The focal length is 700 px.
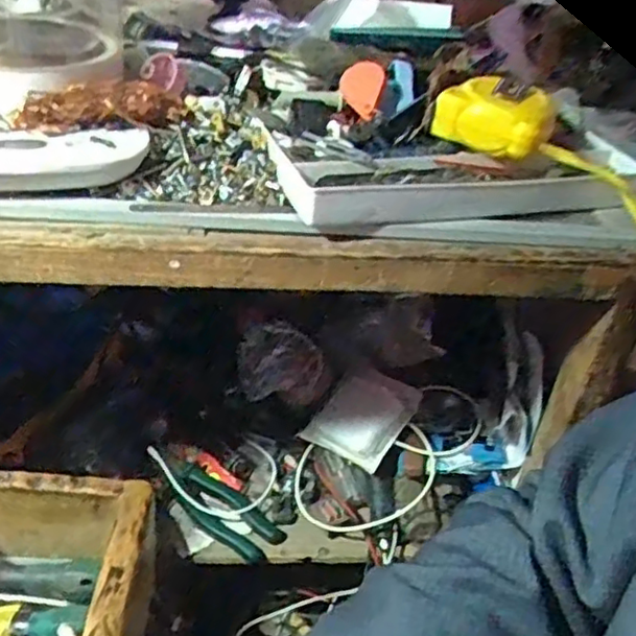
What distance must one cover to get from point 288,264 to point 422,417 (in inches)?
14.29

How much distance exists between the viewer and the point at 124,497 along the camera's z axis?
41.7 cm

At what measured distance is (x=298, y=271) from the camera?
1.537ft

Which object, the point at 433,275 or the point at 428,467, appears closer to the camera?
the point at 433,275

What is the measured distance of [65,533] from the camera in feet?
1.49

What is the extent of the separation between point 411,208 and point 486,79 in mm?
135

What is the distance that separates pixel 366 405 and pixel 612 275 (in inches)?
12.98

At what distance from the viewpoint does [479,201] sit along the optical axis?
49.1 centimetres

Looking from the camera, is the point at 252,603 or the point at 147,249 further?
the point at 252,603

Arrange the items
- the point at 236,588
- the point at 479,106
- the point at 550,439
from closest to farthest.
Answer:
the point at 479,106, the point at 550,439, the point at 236,588

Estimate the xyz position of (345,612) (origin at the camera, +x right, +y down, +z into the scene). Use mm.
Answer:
(13, 138, 328)

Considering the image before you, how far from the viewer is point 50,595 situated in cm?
45.4

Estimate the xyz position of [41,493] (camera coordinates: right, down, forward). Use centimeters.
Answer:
(-16.7, 10.6, 42.5)

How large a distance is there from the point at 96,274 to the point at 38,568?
0.20 meters

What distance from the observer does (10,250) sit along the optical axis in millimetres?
451

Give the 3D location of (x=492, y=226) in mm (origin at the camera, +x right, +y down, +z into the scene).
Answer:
(123, -65, 493)

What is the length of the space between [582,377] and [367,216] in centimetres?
22.3

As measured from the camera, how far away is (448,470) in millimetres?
729

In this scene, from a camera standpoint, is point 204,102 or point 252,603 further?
point 252,603

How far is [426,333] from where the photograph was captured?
2.602 feet

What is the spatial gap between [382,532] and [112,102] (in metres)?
0.49

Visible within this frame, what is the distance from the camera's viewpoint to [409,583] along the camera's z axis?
1.095ft

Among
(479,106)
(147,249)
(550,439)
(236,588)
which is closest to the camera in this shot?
(147,249)
